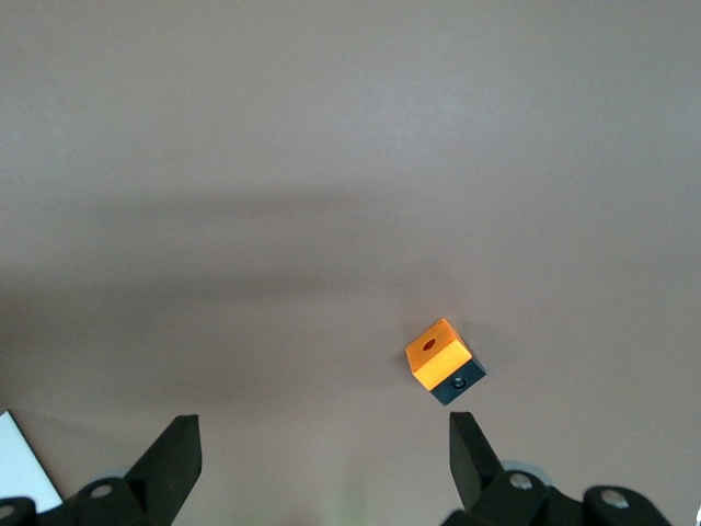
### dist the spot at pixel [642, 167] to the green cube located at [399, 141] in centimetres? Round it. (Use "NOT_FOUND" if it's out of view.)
NOT_FOUND

### how far away is the spot at pixel [634, 208] from the camera in this shot
(in centimetres) Round it.
56 cm from the camera.

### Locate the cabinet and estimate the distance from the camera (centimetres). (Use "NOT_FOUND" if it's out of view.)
NOT_FOUND

### Please tell me the depth of the spot at pixel [474, 273] as seen from the camera. (in centimetres) Round it.
The camera is 58 cm from the spot at pixel [474, 273].

### Is there an orange cube in view? (Y/N)
Y

